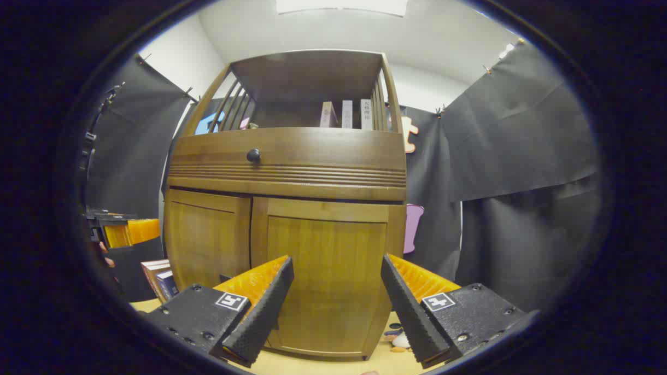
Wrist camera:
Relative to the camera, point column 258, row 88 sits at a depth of 0.61 m.
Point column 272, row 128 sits 0.31 m from the camera.
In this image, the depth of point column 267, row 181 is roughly 0.28 m.
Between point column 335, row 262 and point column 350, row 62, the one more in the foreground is point column 335, row 262.
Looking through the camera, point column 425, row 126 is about 1.03 m away.
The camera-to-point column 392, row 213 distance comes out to 0.28 m.
